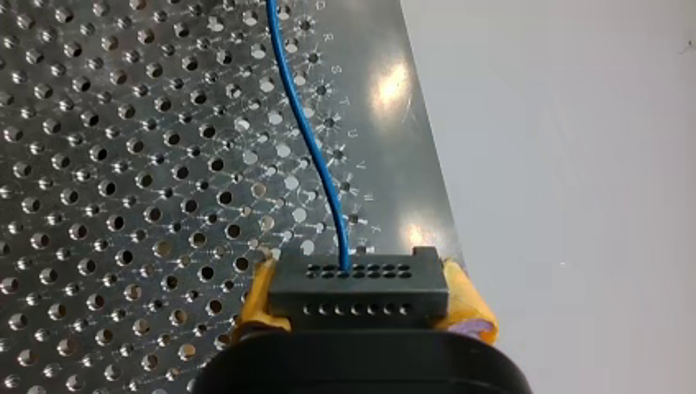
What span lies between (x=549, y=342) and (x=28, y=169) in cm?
33.2

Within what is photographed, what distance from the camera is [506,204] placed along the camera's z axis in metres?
0.325

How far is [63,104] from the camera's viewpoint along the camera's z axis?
0.276 meters

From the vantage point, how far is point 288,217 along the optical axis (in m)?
0.291

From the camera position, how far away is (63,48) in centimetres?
27.6

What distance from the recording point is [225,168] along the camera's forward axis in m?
0.287

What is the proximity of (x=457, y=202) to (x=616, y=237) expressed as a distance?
11.6 centimetres

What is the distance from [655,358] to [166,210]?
336 mm

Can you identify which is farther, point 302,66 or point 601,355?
point 601,355

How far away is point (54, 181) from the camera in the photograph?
0.273m

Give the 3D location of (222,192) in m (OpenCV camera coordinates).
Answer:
(-0.074, -0.010, 0.287)

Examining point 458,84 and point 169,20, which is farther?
point 458,84

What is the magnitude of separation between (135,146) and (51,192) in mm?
50

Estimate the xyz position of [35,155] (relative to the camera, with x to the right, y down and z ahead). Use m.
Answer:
(-0.172, -0.031, 0.272)

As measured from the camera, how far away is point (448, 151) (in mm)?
317

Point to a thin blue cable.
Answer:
[307,123]

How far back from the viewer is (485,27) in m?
0.325
